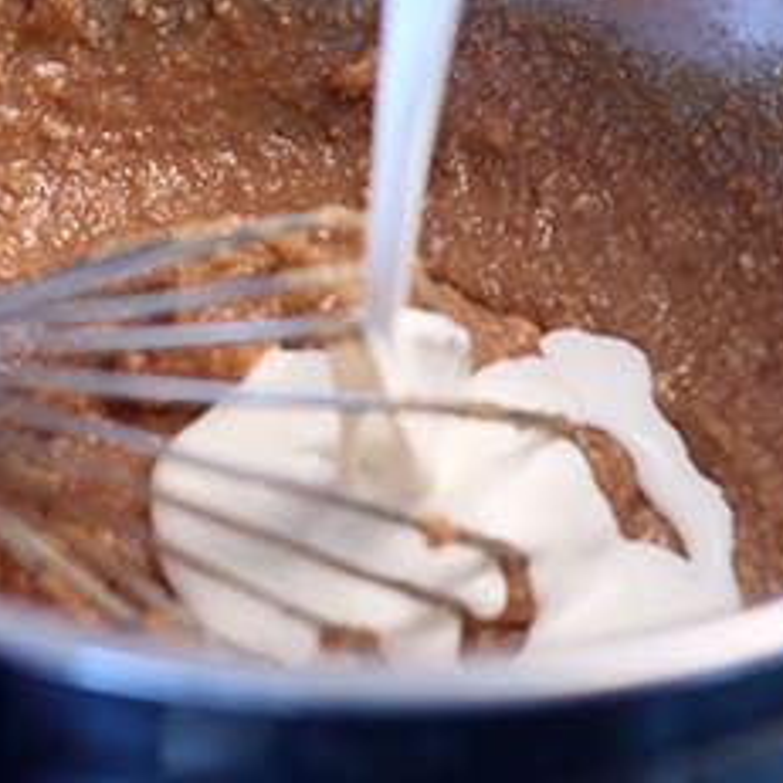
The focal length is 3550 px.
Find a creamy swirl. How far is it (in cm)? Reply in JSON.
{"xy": [445, 489], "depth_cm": 46.6}
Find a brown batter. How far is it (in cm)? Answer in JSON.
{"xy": [266, 113], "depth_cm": 52.8}
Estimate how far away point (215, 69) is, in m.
0.525
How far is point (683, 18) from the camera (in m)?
0.511
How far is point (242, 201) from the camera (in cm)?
52.8
